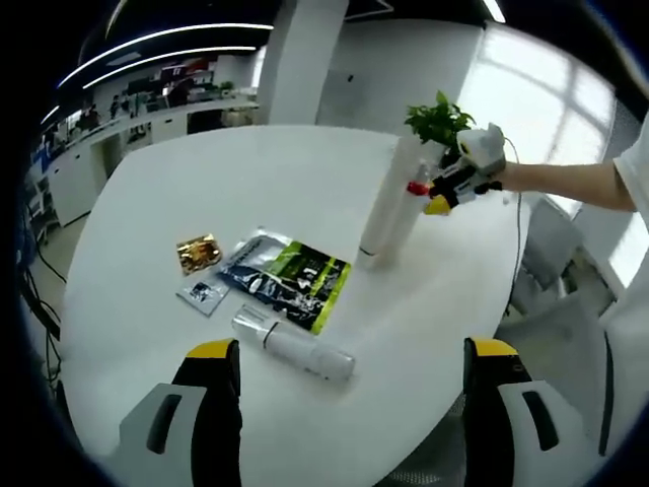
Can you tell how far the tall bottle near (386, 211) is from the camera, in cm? 24.4 cm
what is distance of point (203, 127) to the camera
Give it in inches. 80.7 in
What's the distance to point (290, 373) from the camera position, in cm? 17.7 cm
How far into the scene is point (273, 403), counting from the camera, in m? 0.150 m
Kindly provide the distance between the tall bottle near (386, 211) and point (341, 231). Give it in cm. 13.0 cm
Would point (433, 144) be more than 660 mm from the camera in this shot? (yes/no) yes
